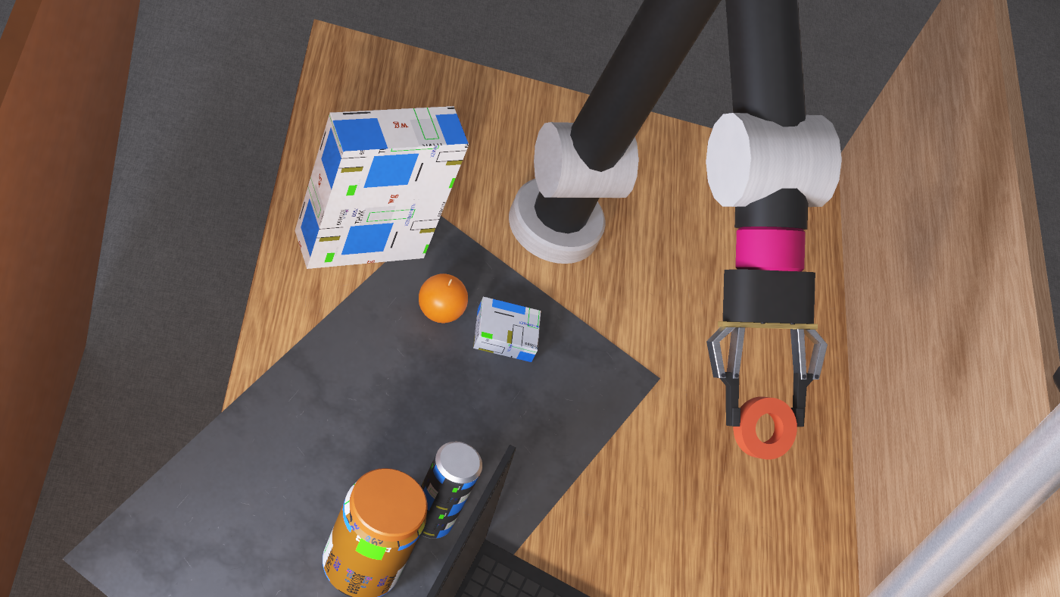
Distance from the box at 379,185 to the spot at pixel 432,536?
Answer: 0.42m
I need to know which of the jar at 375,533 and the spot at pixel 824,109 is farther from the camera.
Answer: the spot at pixel 824,109
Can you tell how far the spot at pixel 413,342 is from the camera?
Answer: 2.10m
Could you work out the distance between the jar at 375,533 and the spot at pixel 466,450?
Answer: 0.16m
